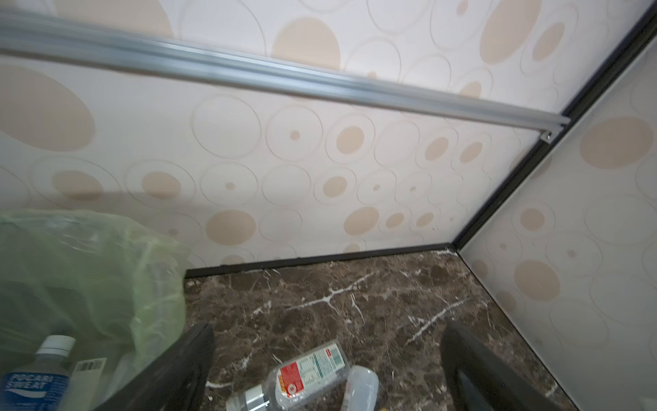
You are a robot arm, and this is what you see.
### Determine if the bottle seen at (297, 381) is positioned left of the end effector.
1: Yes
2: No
1

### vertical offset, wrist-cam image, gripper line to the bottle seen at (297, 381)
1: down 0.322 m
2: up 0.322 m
1

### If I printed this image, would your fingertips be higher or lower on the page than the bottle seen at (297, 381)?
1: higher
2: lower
1

